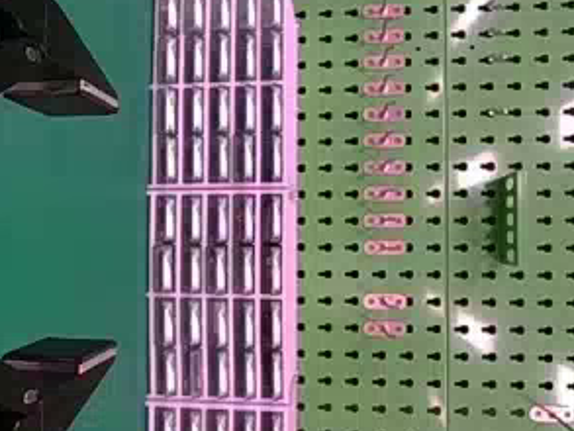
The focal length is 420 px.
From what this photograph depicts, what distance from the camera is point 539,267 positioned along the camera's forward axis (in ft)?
2.437

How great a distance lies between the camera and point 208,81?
2.234ft

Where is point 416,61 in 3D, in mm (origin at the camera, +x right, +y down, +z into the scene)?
(244, -290, 793)

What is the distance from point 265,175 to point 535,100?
522 mm

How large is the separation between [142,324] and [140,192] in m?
0.203

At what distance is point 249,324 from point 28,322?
306mm

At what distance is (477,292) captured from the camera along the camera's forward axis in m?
0.755

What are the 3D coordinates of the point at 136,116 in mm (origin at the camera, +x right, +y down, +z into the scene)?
(-227, -149, 651)

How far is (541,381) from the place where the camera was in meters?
0.730

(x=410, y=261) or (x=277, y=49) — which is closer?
(x=277, y=49)

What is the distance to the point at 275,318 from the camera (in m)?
0.642

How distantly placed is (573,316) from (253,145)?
0.639m

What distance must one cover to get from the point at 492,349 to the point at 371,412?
0.821ft

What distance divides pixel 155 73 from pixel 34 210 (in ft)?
1.126

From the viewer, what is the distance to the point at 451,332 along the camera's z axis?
757 millimetres

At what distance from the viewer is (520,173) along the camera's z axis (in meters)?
0.701

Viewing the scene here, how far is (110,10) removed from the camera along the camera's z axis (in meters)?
0.579

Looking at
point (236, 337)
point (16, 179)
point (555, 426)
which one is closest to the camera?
point (16, 179)

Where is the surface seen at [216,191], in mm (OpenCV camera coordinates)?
(-109, -38, 665)

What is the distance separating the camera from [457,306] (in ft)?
2.482

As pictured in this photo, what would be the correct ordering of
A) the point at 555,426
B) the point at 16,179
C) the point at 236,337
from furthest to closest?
the point at 555,426 > the point at 236,337 > the point at 16,179

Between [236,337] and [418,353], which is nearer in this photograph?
[236,337]
